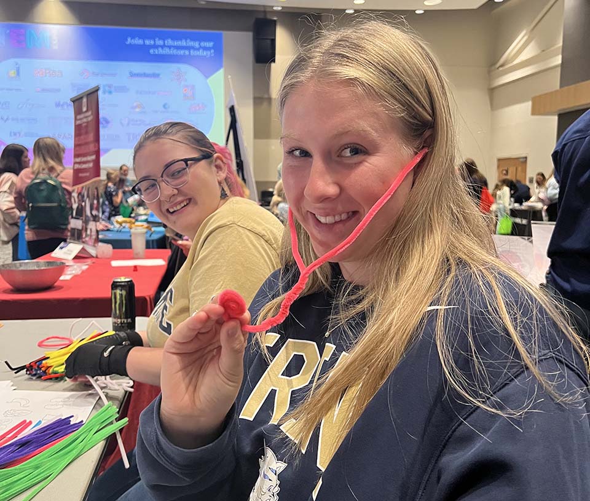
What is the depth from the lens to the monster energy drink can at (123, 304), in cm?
154.7
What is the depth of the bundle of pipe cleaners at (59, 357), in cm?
122.6
